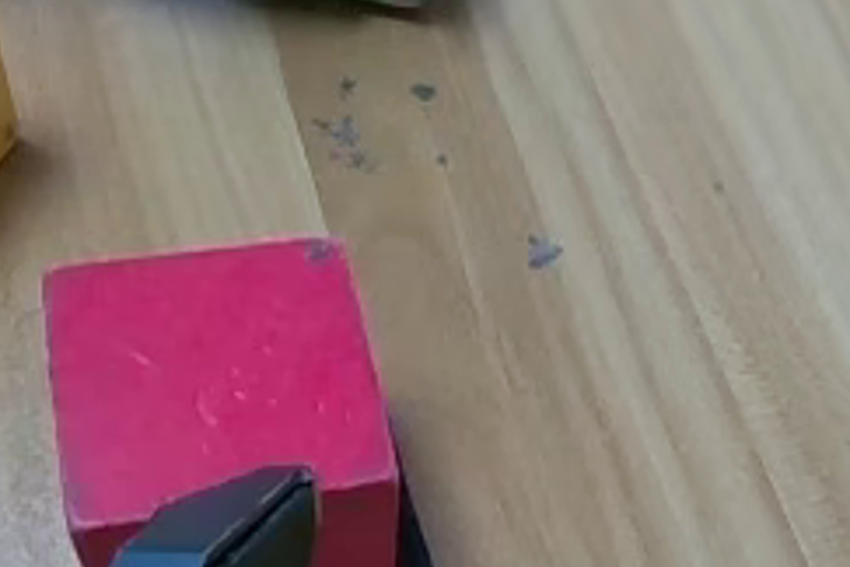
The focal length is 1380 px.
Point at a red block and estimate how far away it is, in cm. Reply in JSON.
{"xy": [204, 365], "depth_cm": 17.5}
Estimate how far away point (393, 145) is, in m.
0.25
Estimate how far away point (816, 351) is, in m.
0.24
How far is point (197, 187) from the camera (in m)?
0.24
